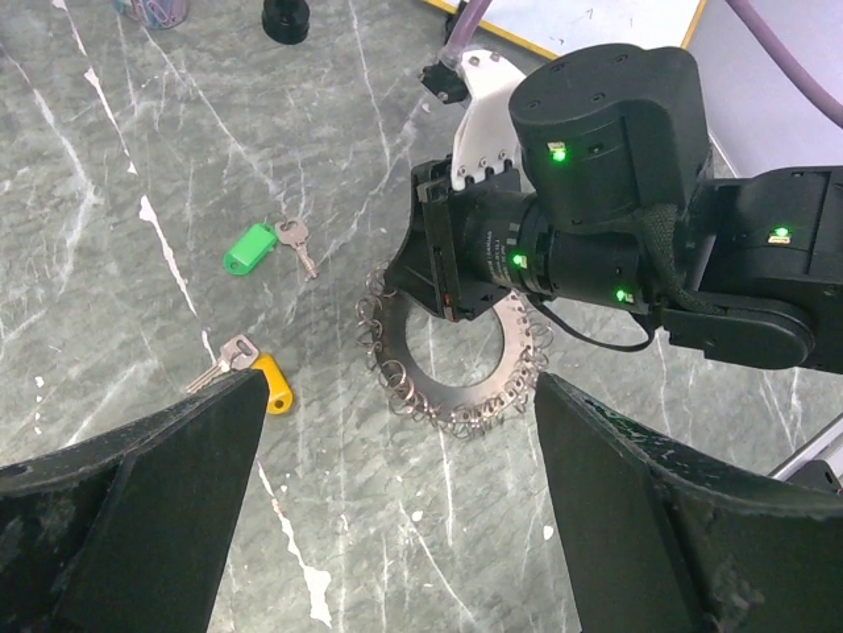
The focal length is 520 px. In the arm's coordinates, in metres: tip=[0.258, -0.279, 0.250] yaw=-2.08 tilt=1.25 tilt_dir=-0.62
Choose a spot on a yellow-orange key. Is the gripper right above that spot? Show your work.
Yellow-orange key: pixel (279, 402)
Spot straight below the gripper: (316, 460)
Gap right in the image ≈ -0.029 m
Gap up in the image ≈ 0.037 m
Image right, in the arm's axes = (cos(yaw), sin(yaw)) = (cos(-2.08), sin(-2.08)) = (-0.487, -0.873)
Image up, in the arm's axes = (-sin(yaw), cos(yaw)) = (0.873, -0.487)
Move = gap right × image right + gap up × image up = -0.029 × (-0.487, -0.873) + 0.037 × (0.873, -0.487) = (0.046, 0.007) m
Goal = tip + move = (0.258, -0.279) + (0.046, 0.007) = (0.304, -0.272) m
Length of the move = √(0.046² + 0.007²) = 0.047 m
Lined up (within 0.02 m)? 0.047 ≥ 0.02, so no
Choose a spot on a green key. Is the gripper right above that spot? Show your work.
Green key: pixel (244, 256)
Spot straight below the gripper: (316, 460)
Gap right in the image ≈ -0.066 m
Gap up in the image ≈ 0.144 m
Image right, in the arm's axes = (cos(yaw), sin(yaw)) = (cos(-2.08), sin(-2.08)) = (-0.487, -0.873)
Image up, in the arm's axes = (-sin(yaw), cos(yaw)) = (0.873, -0.487)
Move = gap right × image right + gap up × image up = -0.066 × (-0.487, -0.873) + 0.144 × (0.873, -0.487) = (0.158, -0.013) m
Goal = tip + move = (0.258, -0.279) + (0.158, -0.013) = (0.416, -0.292) m
Length of the move = √(0.158² + (-0.013)²) = 0.159 m
Lined up (within 0.02 m)? 0.159 ≥ 0.02, so no
